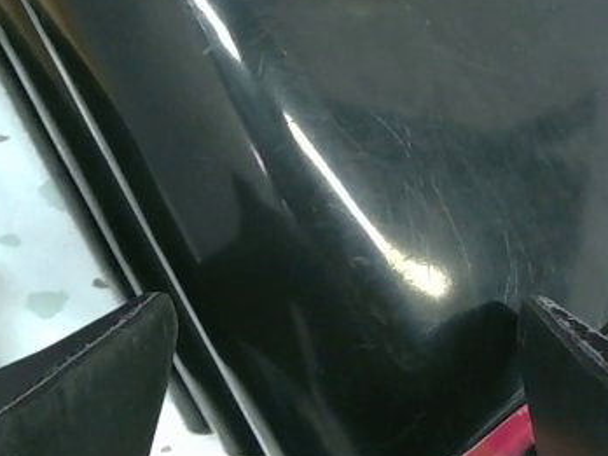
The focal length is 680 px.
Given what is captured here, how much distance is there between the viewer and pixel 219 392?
201 millimetres

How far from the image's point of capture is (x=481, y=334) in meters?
0.146

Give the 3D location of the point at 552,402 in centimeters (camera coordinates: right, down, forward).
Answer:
(4.4, 3.1, 11.7)

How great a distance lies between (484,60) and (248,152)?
0.062 meters

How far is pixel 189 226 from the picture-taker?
0.148 metres

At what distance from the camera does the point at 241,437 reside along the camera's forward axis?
20.3 centimetres

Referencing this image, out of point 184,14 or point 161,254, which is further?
point 161,254

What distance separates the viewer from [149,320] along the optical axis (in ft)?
0.452

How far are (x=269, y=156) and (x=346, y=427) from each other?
58 mm

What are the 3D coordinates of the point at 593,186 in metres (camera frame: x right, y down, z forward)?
(0.072, -0.010, 0.164)

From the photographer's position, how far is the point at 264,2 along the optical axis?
5.52 inches

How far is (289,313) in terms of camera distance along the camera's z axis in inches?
5.61

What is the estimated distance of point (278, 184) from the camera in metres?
0.140

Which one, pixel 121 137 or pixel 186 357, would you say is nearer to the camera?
pixel 121 137

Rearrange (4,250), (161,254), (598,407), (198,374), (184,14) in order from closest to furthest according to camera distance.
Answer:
(598,407)
(184,14)
(161,254)
(198,374)
(4,250)

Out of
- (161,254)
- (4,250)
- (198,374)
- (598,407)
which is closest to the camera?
(598,407)

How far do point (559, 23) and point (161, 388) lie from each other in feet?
0.425

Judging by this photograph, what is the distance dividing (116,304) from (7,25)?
0.433 feet

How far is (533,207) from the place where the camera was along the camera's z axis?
0.156 m

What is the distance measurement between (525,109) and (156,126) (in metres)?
0.085

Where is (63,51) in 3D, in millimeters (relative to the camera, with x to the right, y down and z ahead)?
(-52, -38, 152)

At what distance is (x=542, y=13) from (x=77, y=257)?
0.212 metres

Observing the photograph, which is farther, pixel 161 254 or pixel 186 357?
pixel 186 357
